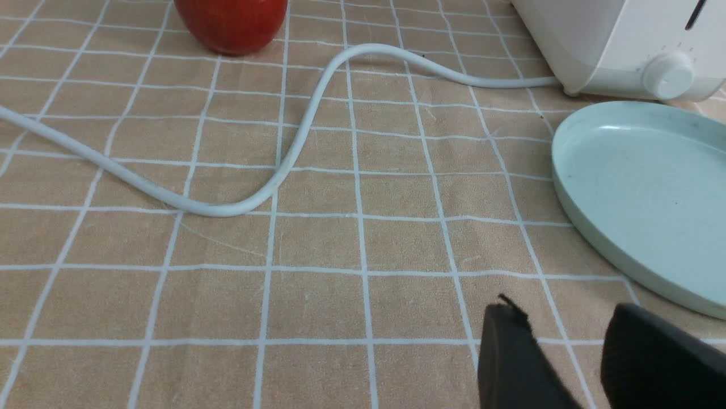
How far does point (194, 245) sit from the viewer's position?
0.821ft

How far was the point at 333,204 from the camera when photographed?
0.948ft

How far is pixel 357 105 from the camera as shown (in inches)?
14.41

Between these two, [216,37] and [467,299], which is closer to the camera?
[467,299]

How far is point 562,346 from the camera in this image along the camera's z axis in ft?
0.803

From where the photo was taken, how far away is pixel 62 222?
0.244 metres

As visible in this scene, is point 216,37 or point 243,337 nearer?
point 243,337

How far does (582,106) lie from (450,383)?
25.9 cm

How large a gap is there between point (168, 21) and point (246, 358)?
29.4 cm

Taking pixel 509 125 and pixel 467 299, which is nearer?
pixel 467 299

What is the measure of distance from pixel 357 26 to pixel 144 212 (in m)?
0.266

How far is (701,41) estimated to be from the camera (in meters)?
0.348

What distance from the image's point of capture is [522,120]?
0.373 m

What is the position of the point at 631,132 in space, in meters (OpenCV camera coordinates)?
(0.190, -0.056, 0.371)

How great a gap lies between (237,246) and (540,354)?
0.613ft

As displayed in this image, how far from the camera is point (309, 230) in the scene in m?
0.272

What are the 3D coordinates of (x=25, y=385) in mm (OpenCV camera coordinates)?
(-127, 64, 190)

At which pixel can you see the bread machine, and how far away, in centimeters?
(612, 39), 34.2 centimeters
